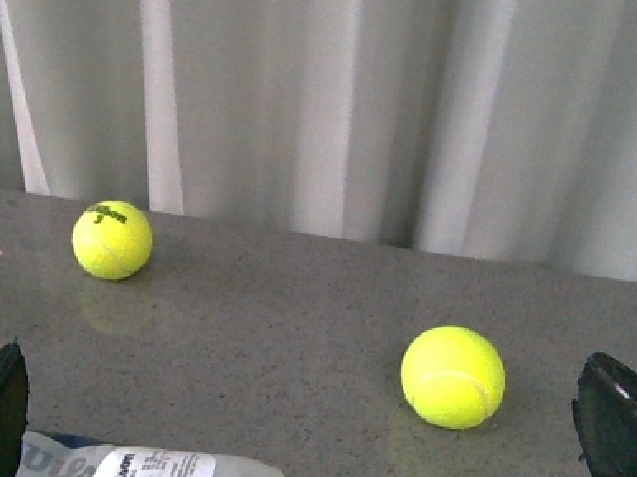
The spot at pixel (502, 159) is 11cm above the table.
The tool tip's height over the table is 28cm.
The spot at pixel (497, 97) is 17cm above the table.
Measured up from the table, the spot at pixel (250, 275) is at 0cm.
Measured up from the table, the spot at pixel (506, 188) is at 8cm.
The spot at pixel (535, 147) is 12cm above the table.
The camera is 35cm above the table.
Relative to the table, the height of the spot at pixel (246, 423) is 0cm.
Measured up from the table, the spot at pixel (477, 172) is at 10cm.
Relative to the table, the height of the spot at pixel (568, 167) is 10cm.
